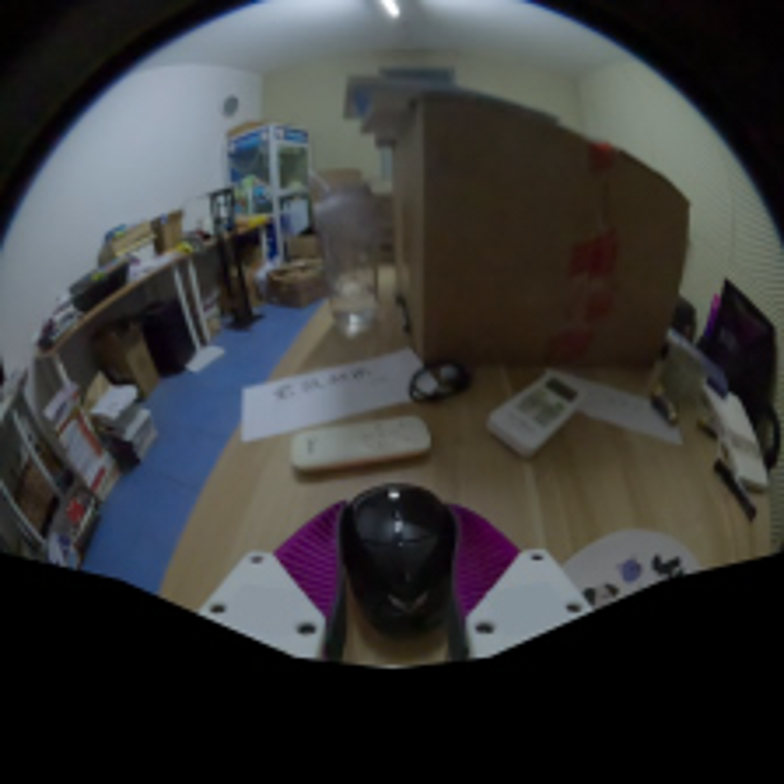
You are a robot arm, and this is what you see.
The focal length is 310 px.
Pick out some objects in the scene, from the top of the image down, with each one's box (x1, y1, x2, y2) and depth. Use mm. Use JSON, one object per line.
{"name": "cardboard box", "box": [364, 80, 690, 368], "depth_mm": 267}
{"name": "clear plastic bottle", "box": [315, 186, 382, 336], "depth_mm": 353}
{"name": "cardboard box", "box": [150, 210, 182, 256], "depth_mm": 1548}
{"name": "cardboard box", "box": [287, 234, 322, 259], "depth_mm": 2715}
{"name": "cardboard box", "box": [266, 259, 326, 308], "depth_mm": 2286}
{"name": "black computer tower", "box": [144, 301, 196, 374], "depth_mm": 1557}
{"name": "white paper sheet", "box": [242, 350, 420, 441], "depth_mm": 339}
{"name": "white air conditioner remote", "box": [486, 371, 584, 458], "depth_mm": 274}
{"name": "white paper sheet", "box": [564, 374, 682, 444], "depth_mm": 306}
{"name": "white remote control", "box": [290, 416, 430, 472], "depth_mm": 261}

